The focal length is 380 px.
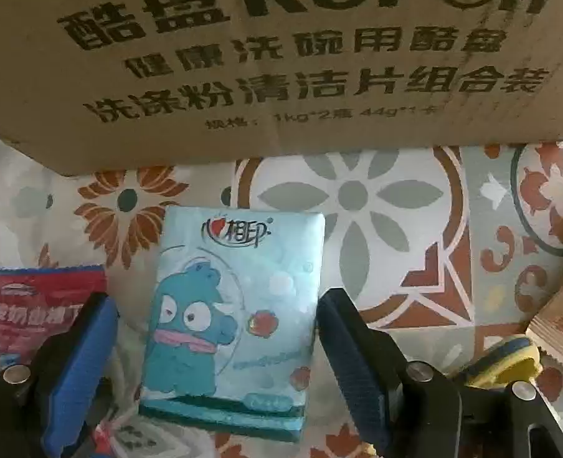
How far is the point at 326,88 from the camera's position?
0.096m

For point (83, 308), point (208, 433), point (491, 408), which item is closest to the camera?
point (491, 408)

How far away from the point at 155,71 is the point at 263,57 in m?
0.027

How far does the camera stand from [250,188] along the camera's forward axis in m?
0.148

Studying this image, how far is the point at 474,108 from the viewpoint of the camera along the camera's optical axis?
0.347ft

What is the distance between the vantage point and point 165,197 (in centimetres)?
15.2

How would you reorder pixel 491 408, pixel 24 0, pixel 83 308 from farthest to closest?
pixel 83 308 → pixel 491 408 → pixel 24 0

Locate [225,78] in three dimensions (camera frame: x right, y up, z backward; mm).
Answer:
(-13, 37, -89)

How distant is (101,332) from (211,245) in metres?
0.042

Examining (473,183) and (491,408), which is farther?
(473,183)

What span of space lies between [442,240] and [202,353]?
0.092 meters

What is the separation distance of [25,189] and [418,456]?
7.77 inches

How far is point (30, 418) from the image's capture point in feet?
0.197

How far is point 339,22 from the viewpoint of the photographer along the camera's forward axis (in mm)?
70

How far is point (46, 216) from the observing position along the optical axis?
158 mm

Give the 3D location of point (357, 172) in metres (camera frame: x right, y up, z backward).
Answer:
(0.029, 0.021, -0.144)

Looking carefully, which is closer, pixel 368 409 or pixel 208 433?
pixel 368 409

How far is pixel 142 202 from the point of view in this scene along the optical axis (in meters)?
0.153

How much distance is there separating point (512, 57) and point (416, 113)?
38 mm

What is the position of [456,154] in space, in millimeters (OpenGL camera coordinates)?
(71, 28, -141)

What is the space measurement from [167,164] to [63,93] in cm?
6.3

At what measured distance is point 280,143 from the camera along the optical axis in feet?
0.431
